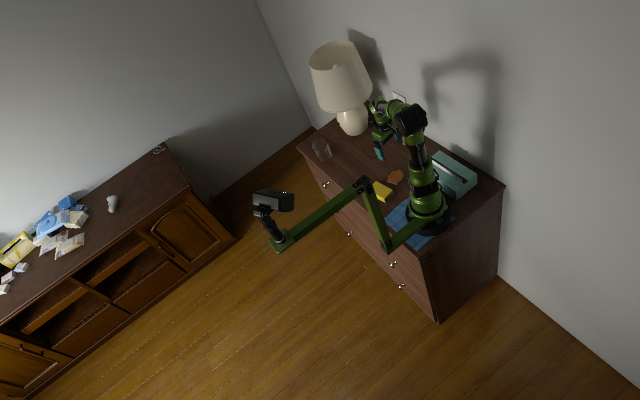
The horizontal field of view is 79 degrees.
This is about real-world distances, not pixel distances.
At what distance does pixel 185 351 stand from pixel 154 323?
1.184ft

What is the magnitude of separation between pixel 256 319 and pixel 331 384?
62.2cm

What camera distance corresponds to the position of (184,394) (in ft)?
7.332

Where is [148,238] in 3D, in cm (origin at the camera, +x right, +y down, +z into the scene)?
(-104.0, 23.4, 234.2)

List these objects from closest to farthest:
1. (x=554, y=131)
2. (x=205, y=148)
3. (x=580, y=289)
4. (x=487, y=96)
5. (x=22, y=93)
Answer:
(x=554, y=131)
(x=487, y=96)
(x=580, y=289)
(x=22, y=93)
(x=205, y=148)

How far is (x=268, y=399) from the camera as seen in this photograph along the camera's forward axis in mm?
2068

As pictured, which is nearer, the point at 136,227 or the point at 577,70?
the point at 577,70

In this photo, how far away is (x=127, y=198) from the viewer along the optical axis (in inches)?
93.64

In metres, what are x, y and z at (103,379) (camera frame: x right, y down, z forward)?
(-1.384, 1.147, 2.468)

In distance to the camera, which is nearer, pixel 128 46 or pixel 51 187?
pixel 128 46

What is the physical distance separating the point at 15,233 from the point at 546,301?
3.087m

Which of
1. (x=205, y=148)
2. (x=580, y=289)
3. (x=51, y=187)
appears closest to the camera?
(x=580, y=289)

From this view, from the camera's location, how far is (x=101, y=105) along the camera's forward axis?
2328 millimetres

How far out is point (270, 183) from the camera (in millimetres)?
3049

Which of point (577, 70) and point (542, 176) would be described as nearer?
point (577, 70)

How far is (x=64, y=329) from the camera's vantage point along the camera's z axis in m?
2.439

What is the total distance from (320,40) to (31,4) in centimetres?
143.9

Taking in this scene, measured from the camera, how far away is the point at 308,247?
8.433 feet

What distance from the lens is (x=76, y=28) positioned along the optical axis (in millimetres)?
2056

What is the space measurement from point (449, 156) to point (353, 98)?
1.556 feet

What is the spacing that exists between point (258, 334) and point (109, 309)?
1.000m

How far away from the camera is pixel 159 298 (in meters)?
2.674

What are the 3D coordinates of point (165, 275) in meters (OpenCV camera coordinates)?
(-1.029, 0.503, 2.573)
